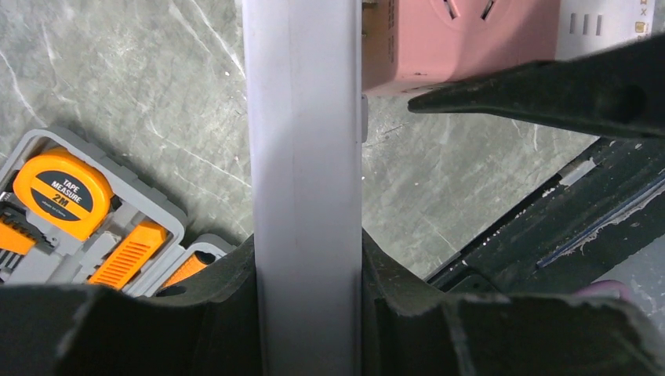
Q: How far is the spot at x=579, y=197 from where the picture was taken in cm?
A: 28.8 cm
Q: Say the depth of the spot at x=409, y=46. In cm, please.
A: 10.4 cm
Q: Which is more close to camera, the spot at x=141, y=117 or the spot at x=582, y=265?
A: the spot at x=141, y=117
